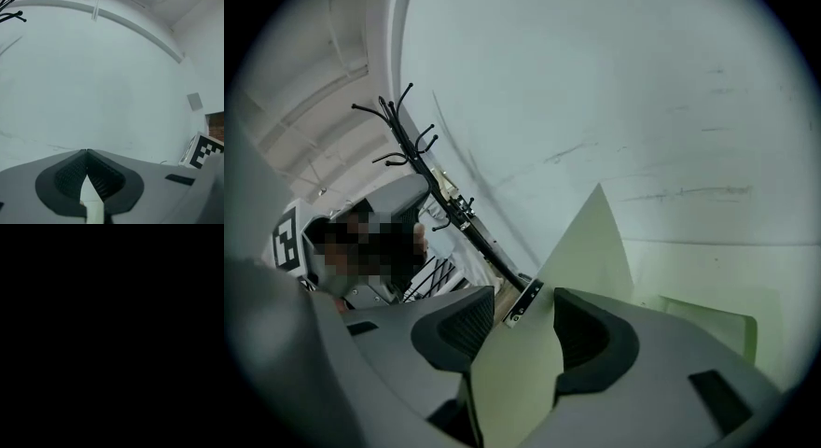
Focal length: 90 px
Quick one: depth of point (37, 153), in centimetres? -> Approximately 28.0 cm
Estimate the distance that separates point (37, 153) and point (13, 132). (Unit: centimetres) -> Approximately 15.0 cm
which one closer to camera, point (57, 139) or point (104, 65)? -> Point (57, 139)
